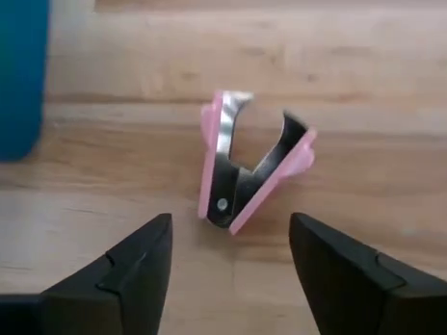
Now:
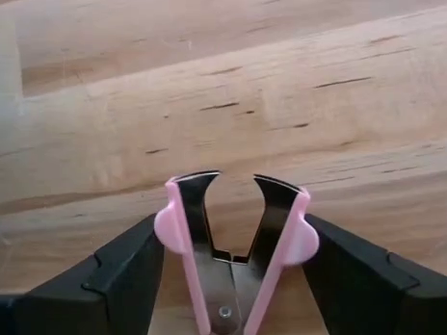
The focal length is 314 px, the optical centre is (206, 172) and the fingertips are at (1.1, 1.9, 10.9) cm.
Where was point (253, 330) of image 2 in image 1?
[239, 225]
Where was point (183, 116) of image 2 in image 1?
[217, 53]
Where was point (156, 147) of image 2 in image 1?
[192, 73]
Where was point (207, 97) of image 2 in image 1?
[239, 42]
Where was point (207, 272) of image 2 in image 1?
[220, 170]
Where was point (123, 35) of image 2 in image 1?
out of view
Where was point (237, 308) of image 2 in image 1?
[232, 204]
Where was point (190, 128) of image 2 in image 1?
[221, 63]
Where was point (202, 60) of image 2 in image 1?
[241, 12]
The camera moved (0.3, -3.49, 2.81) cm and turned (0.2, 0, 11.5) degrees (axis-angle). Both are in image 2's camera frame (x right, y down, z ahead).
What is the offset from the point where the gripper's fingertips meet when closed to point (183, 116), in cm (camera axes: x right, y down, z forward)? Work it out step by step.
Same point in image 1: (217, 53)
Lens distortion: small
With the camera's turn undone = (217, 53) rotated by (-0.2, 0, -11.5) degrees = (193, 54)
Disparity in y = 54 - 116 = -62 px
Pixels from centre = 54 - 172 = -118 px
Depth = (focal length · move down - pixels from centre · move ahead) / disparity = (314 · (-3.49) - (-118) · 2.81) / (-62) = (-1095.86 - (-331.58)) / (-62) = -764.28 / (-62) = 12.3 cm
Right of the camera = (x - centre x) · depth / focal length = (183 - 206) · 12.3 / 314 = -0.9 cm
Down from the camera = (y - centre y) · depth / focal length = (116 - 172) · 12.3 / 314 = -2.2 cm
Offset = (right, down, depth) - fingertips = (-0.9, -2.2, 12.3) - (1.1, 1.9, 10.9) = (-2.0, -4.1, 1.4) cm
Would closing now pinch that exact spot? no
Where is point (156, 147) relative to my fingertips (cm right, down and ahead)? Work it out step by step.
Same point in image 1: (192, 73)
Lens distortion: small
With the camera's turn undone = (192, 73) rotated by (-0.2, 0, -11.5) degrees = (173, 79)
Disparity in y = 79 - 147 = -68 px
Pixels from centre = 79 - 172 = -93 px
Depth = (focal length · move down - pixels from centre · move ahead) / disparity = (314 · (-3.49) - (-93) · 2.81) / (-68) = (-1095.86 - (-261.33)) / (-68) = -834.53 / (-68) = 12.3 cm
Right of the camera = (x - centre x) · depth / focal length = (156 - 206) · 12.3 / 314 = -2.0 cm
Down from the camera = (y - centre y) · depth / focal length = (147 - 172) · 12.3 / 314 = -1.0 cm
Offset = (right, down, depth) - fingertips = (-2.0, -1.0, 12.3) - (1.1, 1.9, 10.9) = (-3.1, -2.9, 1.4) cm
Would closing now pinch that exact spot? no
